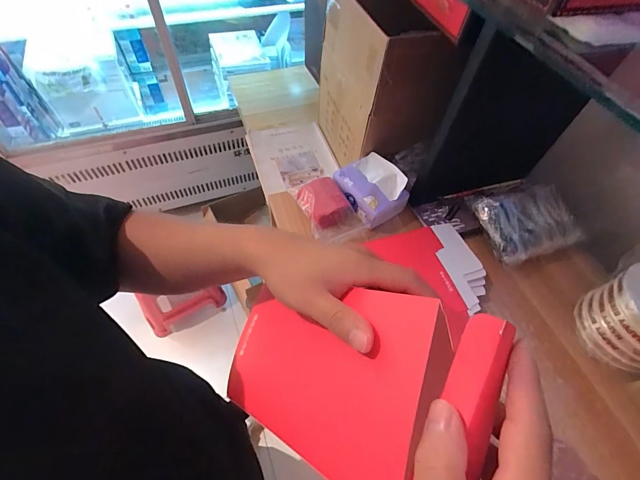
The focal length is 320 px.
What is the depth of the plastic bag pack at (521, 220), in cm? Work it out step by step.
Opposite edges: (487, 235), (567, 207)
Physical size ≈ 16.6 cm
Size in the image = sqrt((567 - 487)^2 + (235 - 207)^2) = 85 px
Distance from the camera = focal length * physical size / size in the image = 320 * 16.6 / 85 = 62.5 cm
